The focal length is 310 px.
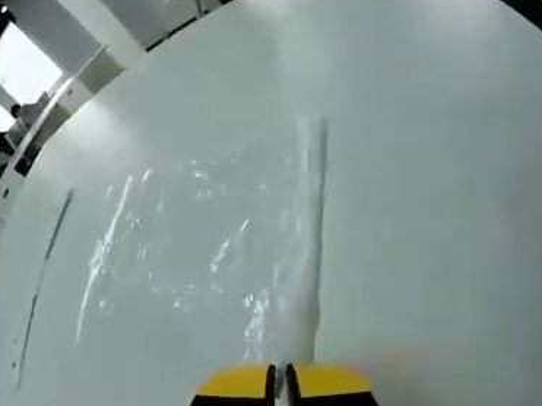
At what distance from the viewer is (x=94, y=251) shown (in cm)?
26.9

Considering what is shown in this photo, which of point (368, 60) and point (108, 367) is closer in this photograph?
point (108, 367)

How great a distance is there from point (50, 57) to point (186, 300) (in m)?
4.973

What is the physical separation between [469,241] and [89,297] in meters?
0.285

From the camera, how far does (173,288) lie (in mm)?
189

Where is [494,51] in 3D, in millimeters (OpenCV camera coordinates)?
(162, -114, 163)

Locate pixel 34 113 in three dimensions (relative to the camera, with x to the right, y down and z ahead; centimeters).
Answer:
(-323.6, -128.3, 320.3)

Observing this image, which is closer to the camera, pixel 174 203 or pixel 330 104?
pixel 330 104

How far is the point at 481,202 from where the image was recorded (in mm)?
122

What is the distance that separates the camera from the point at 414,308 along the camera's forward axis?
0.115 metres

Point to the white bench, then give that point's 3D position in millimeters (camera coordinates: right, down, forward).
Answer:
(500, 232), at (102, 12, 110)

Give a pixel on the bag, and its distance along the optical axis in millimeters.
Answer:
[222,247], 187 millimeters

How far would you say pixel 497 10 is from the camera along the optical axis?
0.184 metres

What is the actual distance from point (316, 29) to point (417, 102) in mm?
176

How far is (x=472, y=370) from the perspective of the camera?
3.46 inches

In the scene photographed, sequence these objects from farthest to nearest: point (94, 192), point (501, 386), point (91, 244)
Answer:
point (94, 192), point (91, 244), point (501, 386)

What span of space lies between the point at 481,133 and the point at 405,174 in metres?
0.053

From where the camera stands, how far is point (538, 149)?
11.6 centimetres

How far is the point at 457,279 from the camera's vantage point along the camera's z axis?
0.111m
